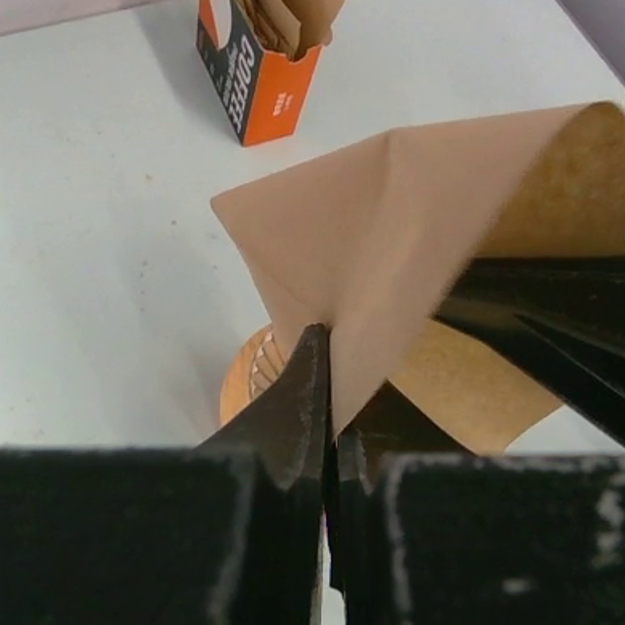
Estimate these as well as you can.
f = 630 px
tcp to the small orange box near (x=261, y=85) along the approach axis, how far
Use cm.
Approx. 37.8 cm

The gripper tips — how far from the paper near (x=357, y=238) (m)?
Approx. 0.034 m

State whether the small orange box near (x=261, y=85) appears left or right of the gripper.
Left

